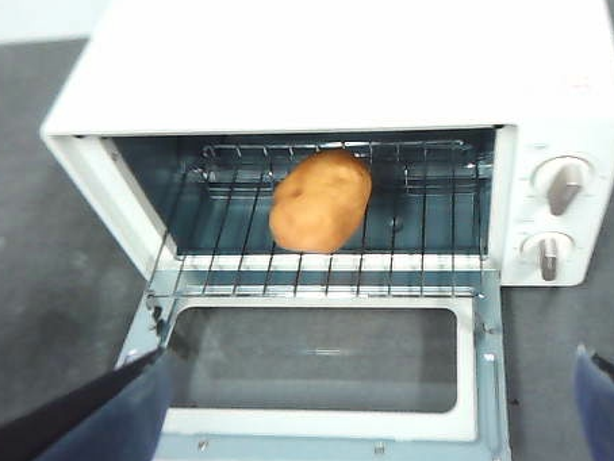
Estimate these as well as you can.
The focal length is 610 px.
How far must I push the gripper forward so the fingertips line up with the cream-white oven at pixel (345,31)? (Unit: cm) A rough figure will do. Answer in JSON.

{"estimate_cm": 34}

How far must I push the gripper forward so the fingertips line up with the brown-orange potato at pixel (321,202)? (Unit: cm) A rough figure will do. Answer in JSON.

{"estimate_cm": 30}

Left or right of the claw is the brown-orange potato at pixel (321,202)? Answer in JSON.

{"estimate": "left"}

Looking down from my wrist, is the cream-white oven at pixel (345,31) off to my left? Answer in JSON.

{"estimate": true}

